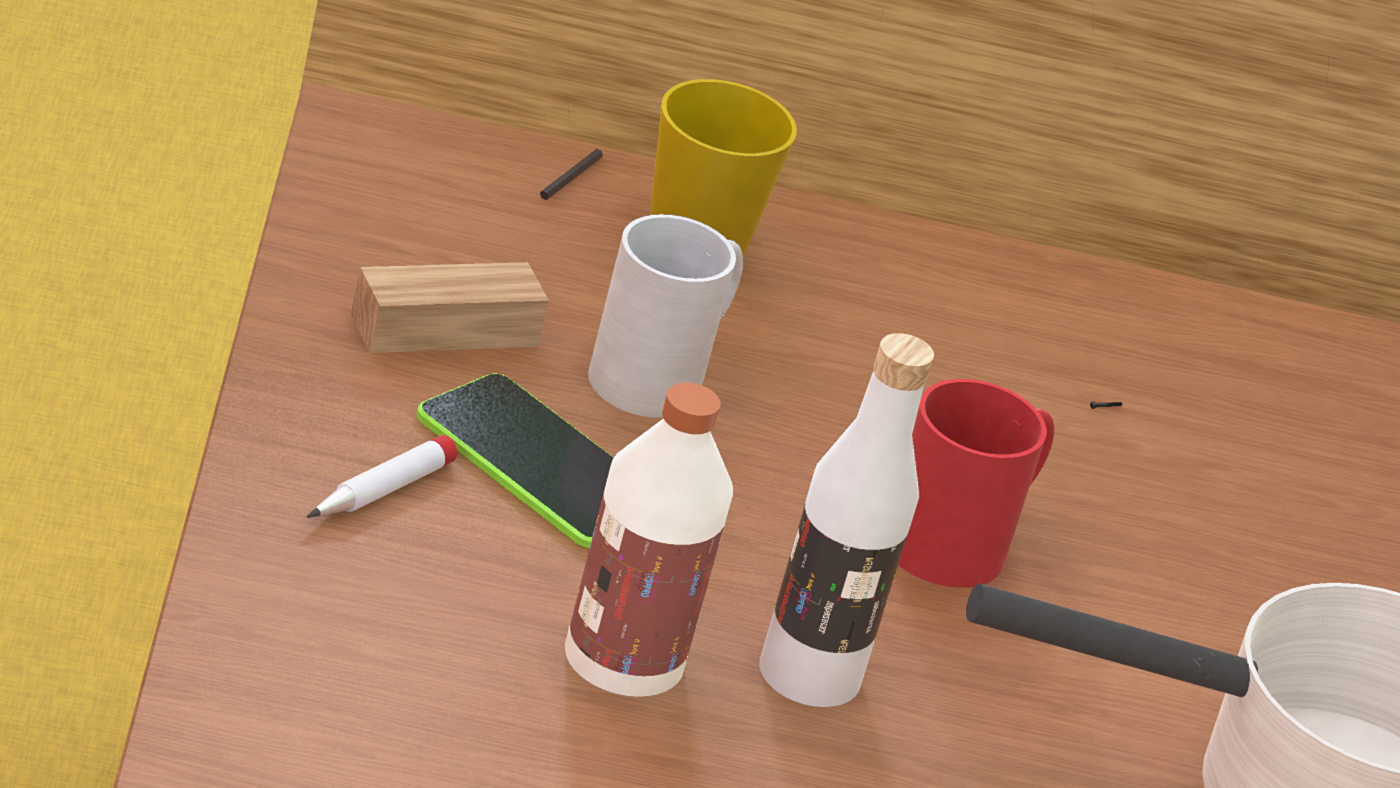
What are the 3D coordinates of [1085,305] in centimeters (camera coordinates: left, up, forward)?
(-25.5, 5.9, 293.6)

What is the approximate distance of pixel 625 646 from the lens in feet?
8.13

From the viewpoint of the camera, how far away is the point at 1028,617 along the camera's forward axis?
244.4 centimetres

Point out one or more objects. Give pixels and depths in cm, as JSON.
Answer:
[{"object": "marker", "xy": [389, 476], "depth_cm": 259.0}, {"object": "bottle", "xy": [850, 538], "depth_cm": 245.9}]

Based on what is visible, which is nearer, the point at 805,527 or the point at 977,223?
the point at 805,527

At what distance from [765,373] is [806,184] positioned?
20.09 inches

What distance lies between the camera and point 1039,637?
96.50 inches

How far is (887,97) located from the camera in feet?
10.60

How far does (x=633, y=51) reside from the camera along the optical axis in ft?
10.58

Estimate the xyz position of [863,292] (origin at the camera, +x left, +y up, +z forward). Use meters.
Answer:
(-0.106, 0.066, 2.890)

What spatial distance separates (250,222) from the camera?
13.744 feet

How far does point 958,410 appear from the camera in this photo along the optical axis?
104.89 inches

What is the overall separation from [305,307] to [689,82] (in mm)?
298

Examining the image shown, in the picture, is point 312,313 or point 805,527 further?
point 312,313

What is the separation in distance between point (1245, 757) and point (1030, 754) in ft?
0.41

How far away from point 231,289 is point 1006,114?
1086mm

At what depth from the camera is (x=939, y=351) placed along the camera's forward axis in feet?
9.36
